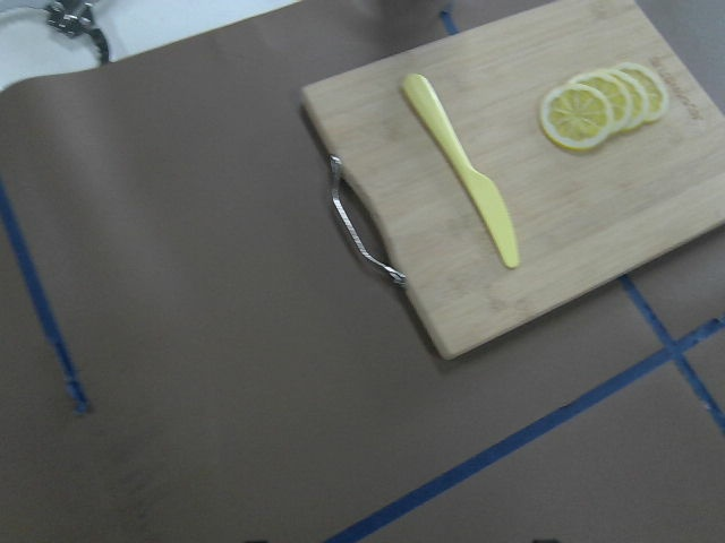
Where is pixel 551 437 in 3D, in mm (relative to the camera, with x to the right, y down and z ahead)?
(133, 116, 373)

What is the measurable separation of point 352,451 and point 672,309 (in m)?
0.27

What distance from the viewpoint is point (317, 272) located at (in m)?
0.40

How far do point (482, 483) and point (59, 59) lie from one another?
21.96 inches

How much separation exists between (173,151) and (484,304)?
10.59 inches

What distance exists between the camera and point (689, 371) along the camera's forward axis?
40.0cm

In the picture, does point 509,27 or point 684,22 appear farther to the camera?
point 684,22

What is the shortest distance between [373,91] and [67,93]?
9.73 inches

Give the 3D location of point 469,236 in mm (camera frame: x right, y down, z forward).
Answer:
(82, -29, 407)

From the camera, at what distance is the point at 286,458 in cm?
35.2

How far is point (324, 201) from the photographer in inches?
16.38

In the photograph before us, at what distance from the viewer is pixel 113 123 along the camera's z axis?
1.372ft

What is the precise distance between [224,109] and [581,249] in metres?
0.31

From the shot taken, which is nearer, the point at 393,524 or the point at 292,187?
the point at 393,524

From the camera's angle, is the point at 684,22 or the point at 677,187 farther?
the point at 684,22

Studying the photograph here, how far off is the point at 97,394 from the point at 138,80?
253mm

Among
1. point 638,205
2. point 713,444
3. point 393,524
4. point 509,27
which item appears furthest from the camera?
point 509,27

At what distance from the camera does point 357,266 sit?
1.316 ft

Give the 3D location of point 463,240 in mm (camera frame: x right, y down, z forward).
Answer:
(78, -26, 406)

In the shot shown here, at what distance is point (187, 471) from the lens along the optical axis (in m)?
0.34

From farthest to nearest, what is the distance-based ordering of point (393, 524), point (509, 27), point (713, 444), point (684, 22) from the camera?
point (684, 22)
point (509, 27)
point (713, 444)
point (393, 524)

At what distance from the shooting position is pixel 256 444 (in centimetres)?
35.3

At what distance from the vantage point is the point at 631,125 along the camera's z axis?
1.479 feet
